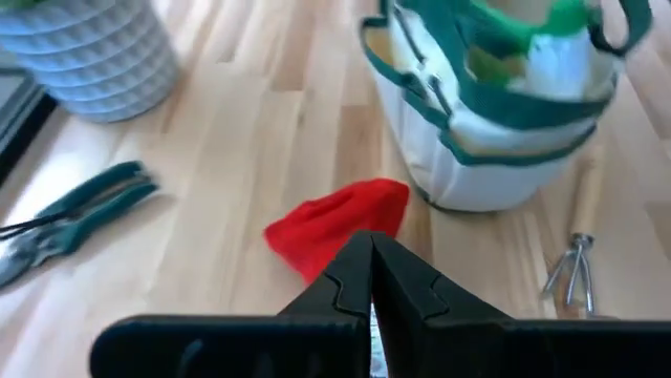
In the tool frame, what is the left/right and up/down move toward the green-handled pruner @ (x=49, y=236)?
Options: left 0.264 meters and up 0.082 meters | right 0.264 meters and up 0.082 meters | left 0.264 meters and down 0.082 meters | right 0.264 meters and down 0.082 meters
left 0.264 meters and down 0.082 meters
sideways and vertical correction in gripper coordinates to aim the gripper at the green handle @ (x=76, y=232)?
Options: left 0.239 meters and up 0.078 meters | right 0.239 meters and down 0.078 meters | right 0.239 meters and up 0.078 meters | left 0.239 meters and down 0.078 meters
left 0.239 meters and down 0.078 meters
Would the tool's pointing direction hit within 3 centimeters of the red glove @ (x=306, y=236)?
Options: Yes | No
No
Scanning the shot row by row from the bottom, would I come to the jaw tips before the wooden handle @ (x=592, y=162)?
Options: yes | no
yes
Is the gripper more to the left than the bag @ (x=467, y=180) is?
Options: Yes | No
Yes
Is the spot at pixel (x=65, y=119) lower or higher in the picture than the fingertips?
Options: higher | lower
higher
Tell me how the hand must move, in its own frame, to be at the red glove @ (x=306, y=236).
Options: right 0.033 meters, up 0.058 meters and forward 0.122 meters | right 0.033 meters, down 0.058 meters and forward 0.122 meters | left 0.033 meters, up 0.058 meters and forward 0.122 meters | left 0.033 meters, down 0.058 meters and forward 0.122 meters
left 0.033 meters, down 0.058 meters and forward 0.122 meters
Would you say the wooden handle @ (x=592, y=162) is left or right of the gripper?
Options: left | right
right
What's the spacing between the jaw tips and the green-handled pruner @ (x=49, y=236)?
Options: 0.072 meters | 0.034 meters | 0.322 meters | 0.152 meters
0.322 meters
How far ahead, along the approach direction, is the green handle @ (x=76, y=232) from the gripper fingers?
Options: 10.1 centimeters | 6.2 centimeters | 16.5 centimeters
16.5 centimeters
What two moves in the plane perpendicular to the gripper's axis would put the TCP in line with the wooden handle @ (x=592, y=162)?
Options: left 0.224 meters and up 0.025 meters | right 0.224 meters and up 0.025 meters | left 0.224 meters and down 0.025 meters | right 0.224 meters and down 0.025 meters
right 0.224 meters and down 0.025 meters
